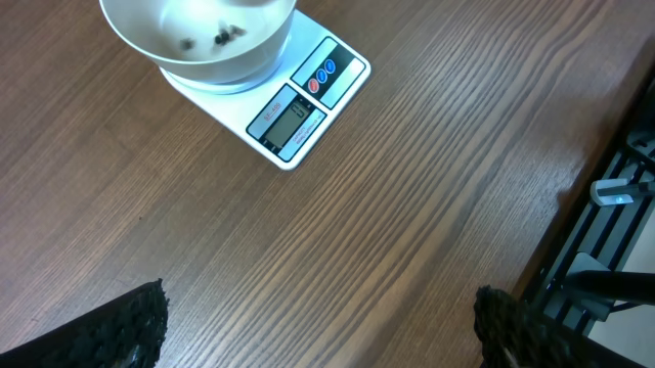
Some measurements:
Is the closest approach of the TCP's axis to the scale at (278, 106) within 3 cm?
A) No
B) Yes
A) No
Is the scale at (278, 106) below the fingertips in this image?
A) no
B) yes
A) no
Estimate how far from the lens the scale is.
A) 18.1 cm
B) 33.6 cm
B) 33.6 cm
